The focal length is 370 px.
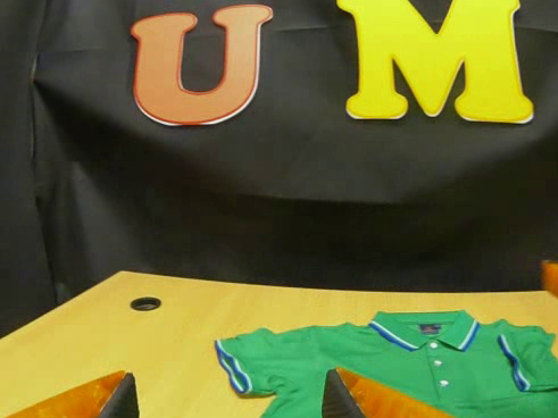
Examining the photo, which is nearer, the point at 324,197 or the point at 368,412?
the point at 368,412

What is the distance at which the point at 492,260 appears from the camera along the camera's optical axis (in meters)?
0.599

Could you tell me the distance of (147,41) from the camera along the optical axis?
651 millimetres

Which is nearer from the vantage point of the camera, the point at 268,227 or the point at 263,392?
the point at 263,392

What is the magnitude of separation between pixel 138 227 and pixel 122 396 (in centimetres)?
69.1

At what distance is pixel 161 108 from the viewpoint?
2.186ft

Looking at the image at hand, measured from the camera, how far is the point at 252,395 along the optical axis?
342mm

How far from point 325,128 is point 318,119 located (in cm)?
2.2

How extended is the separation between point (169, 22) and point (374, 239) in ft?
2.100

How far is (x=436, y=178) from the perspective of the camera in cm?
58.4

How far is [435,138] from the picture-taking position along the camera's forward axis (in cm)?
57.5

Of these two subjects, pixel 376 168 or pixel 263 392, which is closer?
pixel 263 392

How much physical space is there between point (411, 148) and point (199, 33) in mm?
474

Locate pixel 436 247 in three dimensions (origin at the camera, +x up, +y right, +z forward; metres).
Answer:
(-0.078, 0.290, 0.621)

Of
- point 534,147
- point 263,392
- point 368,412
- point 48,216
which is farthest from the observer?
point 48,216

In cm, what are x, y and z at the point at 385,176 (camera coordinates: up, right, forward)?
(6.3, 18.5, 60.8)

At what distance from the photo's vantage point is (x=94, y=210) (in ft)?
2.460

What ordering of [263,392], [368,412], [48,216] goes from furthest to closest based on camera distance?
[48,216] → [263,392] → [368,412]

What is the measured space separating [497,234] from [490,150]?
0.574 feet

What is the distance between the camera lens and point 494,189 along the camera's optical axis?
1.861ft

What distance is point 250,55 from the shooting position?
0.623 metres

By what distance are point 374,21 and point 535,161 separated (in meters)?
0.404

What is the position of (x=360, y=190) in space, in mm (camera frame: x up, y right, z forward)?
(37, 143, 621)
